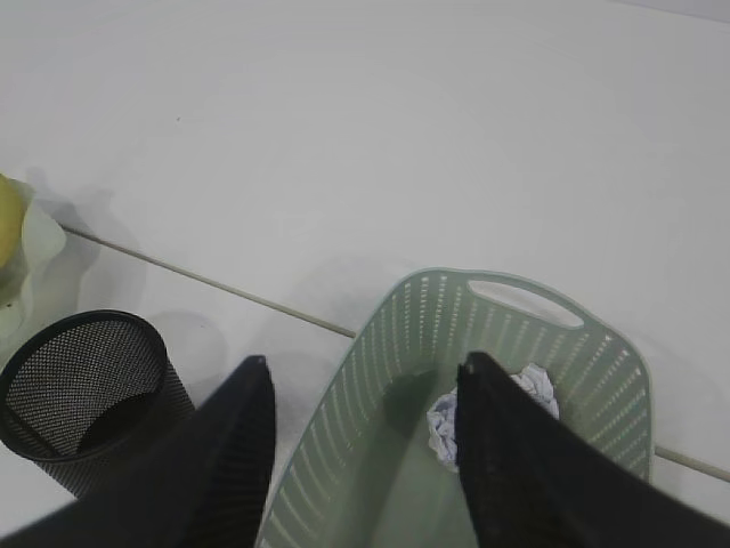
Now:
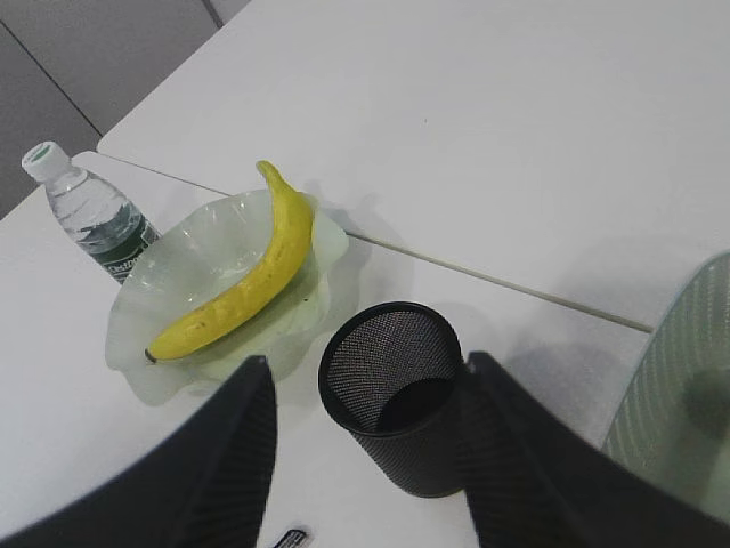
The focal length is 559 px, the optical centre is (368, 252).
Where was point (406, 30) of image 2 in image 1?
[167, 21]
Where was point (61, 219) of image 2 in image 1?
out of view
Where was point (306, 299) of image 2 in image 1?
[9, 305]
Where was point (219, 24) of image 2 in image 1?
out of view
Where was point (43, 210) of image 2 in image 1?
out of view
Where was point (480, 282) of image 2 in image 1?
[216, 291]
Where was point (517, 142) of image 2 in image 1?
[267, 153]
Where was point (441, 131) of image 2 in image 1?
[193, 133]
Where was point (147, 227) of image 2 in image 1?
out of view
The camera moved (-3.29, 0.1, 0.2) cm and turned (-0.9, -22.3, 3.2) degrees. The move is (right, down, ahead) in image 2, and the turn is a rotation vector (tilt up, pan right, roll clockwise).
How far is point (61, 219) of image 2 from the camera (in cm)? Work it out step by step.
Match in image 1: out of view, so can't triangulate
Depth ≈ 51.2 cm
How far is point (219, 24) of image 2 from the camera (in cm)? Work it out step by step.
Match in image 1: out of view, so can't triangulate
Depth ≈ 154.9 cm
